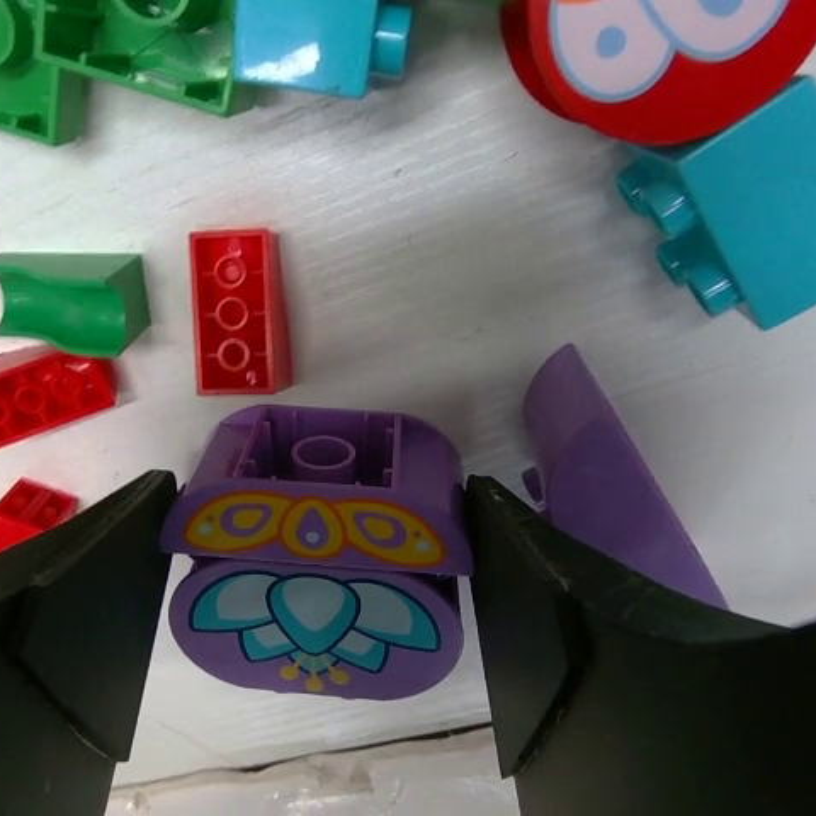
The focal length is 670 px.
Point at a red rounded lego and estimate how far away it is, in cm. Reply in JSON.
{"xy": [651, 72], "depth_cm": 8.8}
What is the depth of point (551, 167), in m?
0.123
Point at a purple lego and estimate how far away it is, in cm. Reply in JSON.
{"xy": [327, 509], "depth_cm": 12.5}
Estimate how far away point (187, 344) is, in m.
0.148
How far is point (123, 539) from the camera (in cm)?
11.3
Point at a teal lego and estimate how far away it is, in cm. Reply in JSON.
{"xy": [760, 211], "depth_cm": 9.6}
